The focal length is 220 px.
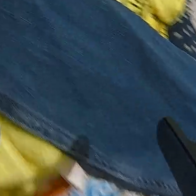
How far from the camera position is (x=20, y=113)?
0.387 ft

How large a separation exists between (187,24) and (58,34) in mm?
243

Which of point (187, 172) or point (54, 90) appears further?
point (54, 90)

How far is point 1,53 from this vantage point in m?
0.114

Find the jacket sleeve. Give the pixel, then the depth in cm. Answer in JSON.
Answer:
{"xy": [42, 52], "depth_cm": 12.7}

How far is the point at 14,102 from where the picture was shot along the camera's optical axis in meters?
0.116

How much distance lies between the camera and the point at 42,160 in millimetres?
133

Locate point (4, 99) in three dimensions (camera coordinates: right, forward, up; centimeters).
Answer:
(-5.1, 11.2, -0.2)

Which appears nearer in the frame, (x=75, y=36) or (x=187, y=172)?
(x=187, y=172)

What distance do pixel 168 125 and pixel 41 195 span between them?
10.8 centimetres

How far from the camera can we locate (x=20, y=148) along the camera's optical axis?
12.5 cm

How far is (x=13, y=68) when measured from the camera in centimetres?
11.7

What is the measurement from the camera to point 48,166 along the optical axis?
0.451 ft

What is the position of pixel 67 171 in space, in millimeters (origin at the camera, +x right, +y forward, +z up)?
(-20, 148, -52)

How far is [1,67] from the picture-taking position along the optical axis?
11.3 centimetres

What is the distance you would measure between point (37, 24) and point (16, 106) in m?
0.051

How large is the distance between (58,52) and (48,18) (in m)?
0.023

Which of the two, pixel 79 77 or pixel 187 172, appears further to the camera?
pixel 79 77
